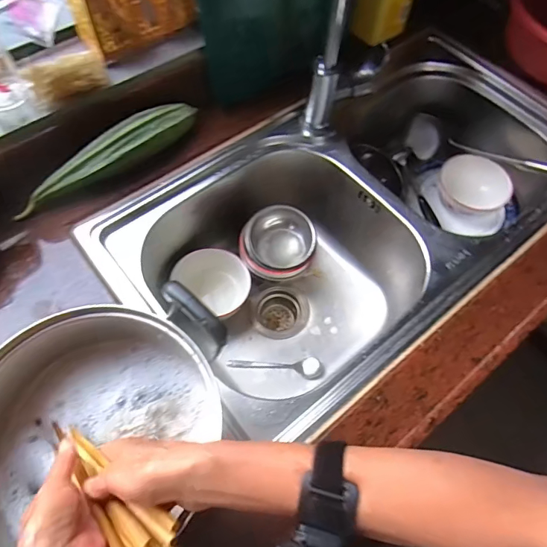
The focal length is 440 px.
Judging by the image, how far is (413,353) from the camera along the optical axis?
540 millimetres

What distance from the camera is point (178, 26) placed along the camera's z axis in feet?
2.20

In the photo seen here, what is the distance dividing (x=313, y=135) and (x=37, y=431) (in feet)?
1.92

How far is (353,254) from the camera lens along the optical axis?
31.40 inches

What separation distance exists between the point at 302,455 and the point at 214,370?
451 mm

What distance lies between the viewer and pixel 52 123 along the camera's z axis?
62.0cm

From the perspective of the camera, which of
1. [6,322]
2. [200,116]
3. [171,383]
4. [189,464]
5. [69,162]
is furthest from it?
[200,116]

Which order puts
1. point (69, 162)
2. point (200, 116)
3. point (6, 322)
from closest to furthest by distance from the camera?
point (6, 322), point (69, 162), point (200, 116)

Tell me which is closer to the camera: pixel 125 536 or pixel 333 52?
pixel 125 536

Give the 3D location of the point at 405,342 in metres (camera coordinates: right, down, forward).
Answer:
(0.165, 0.087, 0.553)

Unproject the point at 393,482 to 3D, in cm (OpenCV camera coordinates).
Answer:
(7.2, 12.6, 26.5)

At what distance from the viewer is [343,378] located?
0.55 m

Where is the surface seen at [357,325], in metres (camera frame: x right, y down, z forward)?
(0.151, 0.093, 0.792)

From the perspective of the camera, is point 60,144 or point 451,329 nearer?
point 451,329

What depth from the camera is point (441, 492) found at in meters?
0.25

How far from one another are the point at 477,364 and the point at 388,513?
32.6 centimetres

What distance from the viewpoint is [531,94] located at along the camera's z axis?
0.75 meters

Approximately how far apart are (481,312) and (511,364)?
3.575ft

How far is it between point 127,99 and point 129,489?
1.833 ft

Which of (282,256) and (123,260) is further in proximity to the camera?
(282,256)

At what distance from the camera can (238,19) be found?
25.60 inches

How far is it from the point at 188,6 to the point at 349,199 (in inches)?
15.21

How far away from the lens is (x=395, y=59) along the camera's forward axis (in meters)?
0.89
